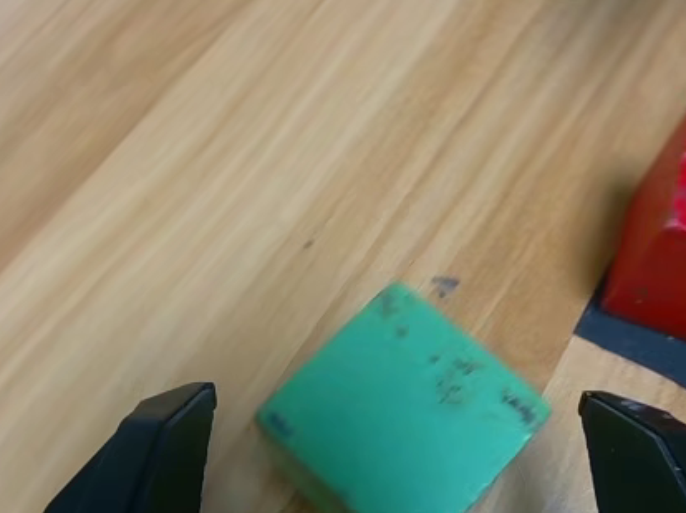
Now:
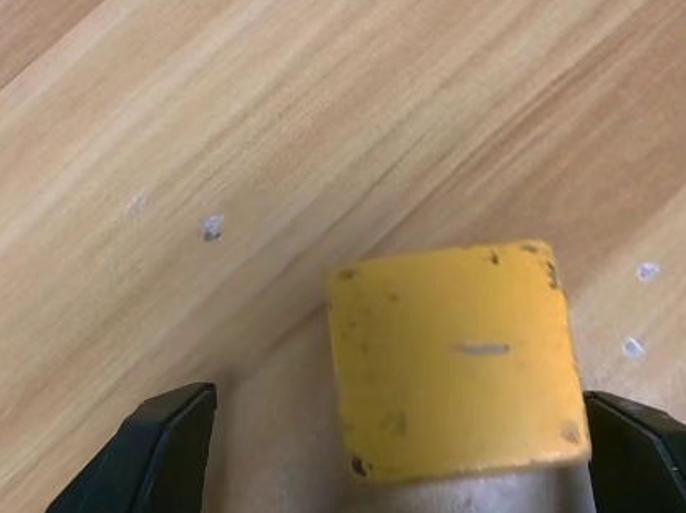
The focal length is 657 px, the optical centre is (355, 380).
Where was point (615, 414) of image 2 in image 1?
on the gripper
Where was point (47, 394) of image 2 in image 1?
out of view
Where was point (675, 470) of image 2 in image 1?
on the gripper
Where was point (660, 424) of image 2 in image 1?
on the gripper
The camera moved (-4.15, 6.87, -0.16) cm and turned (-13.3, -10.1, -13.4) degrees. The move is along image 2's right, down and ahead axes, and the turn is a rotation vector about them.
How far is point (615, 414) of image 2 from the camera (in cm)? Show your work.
In image 1: it moves with the camera, so can't triangulate
Estimated depth ≈ 11.0 cm
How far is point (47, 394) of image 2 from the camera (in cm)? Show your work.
In image 1: out of view, so can't triangulate
Estimated depth ≈ 15.9 cm
